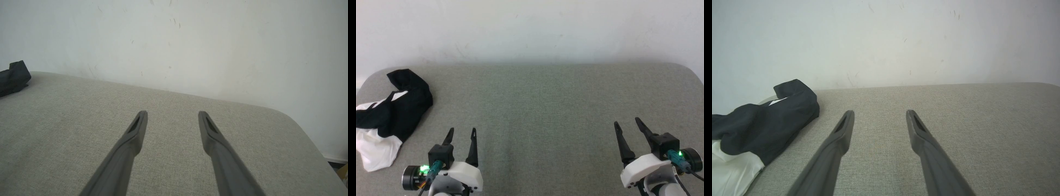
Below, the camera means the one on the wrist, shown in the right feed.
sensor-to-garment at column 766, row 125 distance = 9.4 in.
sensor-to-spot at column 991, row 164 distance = 8.1 in.
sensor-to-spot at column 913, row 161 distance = 8.4 in.
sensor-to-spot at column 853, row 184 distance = 7.6 in.
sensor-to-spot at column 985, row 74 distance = 22.6 in.
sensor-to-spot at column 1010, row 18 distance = 17.5 in.
